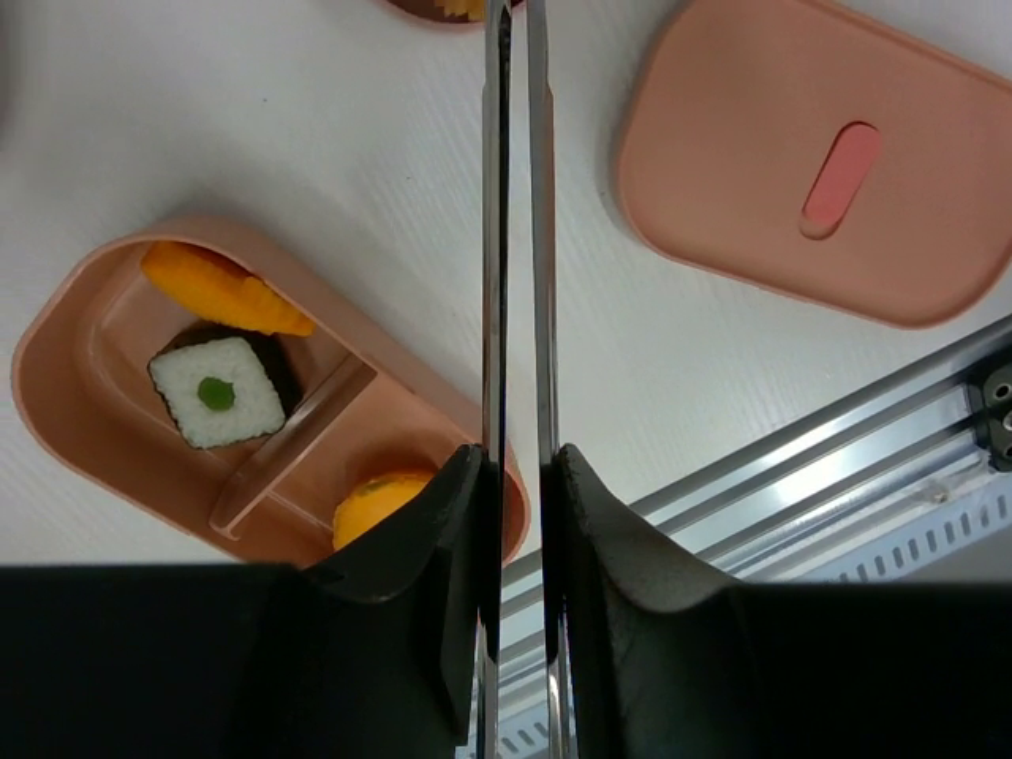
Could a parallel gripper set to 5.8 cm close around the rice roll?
yes

